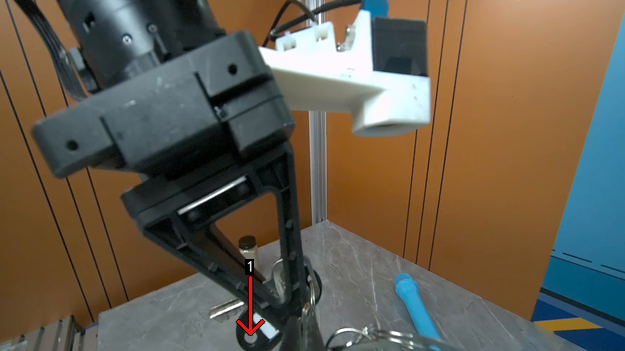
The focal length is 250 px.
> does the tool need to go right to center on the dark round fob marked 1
no
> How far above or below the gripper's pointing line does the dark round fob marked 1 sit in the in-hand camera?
down by 2.7 cm
